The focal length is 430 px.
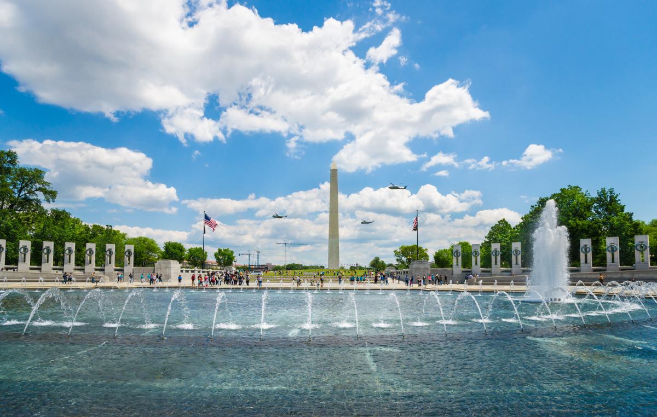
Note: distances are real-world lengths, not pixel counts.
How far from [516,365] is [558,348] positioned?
10.6 feet

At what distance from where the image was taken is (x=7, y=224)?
57062 mm

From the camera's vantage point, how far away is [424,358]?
12.2 metres

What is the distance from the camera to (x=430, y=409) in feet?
26.4

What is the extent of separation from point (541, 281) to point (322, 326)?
81.9 ft

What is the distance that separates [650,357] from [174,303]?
25.0 meters

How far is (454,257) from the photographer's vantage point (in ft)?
184

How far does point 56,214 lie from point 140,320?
2489 inches

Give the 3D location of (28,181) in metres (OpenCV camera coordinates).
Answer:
(-44.05, -3.98, 62.78)

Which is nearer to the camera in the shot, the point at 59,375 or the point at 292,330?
the point at 59,375

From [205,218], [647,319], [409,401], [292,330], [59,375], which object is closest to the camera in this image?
[409,401]

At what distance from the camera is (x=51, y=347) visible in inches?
528

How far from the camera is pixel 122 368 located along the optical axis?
10.9m

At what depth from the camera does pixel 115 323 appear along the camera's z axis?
729 inches

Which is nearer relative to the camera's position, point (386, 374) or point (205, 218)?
point (386, 374)

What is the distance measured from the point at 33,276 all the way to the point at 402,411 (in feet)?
180

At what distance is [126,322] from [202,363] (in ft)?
30.6

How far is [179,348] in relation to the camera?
43.8ft

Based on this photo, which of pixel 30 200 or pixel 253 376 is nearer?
pixel 253 376

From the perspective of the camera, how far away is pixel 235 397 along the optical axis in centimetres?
873

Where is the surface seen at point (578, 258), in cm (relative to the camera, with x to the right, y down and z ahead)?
(3274, 649, 5597)

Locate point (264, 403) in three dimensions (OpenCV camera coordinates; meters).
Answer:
(-1.24, 3.80, 8.31)

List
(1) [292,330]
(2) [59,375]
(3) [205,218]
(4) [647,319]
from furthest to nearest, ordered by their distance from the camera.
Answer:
(3) [205,218] → (4) [647,319] → (1) [292,330] → (2) [59,375]
